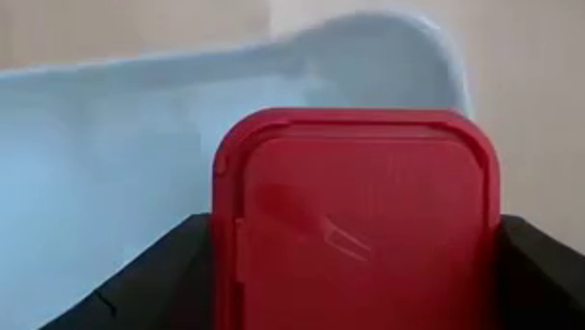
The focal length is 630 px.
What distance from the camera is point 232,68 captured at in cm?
23.5

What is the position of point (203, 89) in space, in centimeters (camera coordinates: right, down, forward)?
(-3.3, -2.8, 23.3)

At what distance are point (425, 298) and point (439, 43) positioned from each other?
0.179m

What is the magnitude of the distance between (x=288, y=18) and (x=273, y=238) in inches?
6.37

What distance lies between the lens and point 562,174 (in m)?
0.270

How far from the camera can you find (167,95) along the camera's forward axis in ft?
0.754

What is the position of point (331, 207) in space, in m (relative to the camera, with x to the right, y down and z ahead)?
(0.006, 0.006, 0.096)

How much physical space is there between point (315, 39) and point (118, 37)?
0.075m

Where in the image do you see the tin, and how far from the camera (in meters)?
[356, 288], 0.095 meters

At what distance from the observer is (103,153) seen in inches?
8.86

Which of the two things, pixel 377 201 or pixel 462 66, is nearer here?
pixel 377 201

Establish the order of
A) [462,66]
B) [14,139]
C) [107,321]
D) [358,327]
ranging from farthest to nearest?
[462,66] > [14,139] > [358,327] > [107,321]

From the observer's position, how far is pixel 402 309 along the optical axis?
0.313 feet

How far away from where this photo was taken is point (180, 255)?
8.8cm

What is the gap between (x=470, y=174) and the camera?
0.098 m

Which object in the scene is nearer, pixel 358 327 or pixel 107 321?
pixel 107 321

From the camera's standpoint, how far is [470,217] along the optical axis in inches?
3.83

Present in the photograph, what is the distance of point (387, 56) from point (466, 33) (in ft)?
0.123
